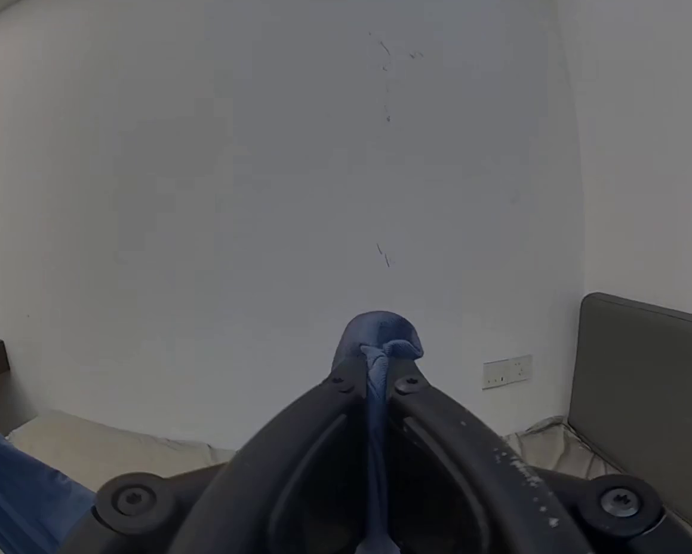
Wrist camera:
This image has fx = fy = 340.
the spot at <597, 29> depth: 25.5 inches
the spot at <149, 196> depth: 36.1 inches
the spot at <558, 97> depth: 33.8 inches
the spot at <109, 58> depth: 33.2 inches
the spot at <306, 373> depth: 38.8 inches
